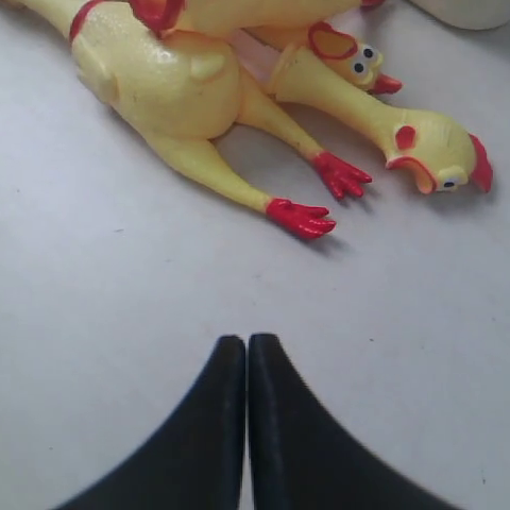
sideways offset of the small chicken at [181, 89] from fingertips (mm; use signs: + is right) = -37
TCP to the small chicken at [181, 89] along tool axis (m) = 0.228
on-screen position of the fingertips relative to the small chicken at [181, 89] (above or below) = below
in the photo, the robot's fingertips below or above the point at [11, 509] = above
